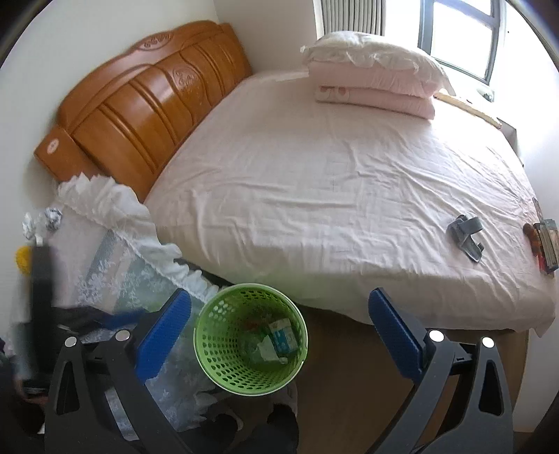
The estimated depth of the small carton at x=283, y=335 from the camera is 59.3 cm.
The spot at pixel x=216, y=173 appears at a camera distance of 75.1 cm.
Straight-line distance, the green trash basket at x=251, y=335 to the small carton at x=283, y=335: 10.9 cm.
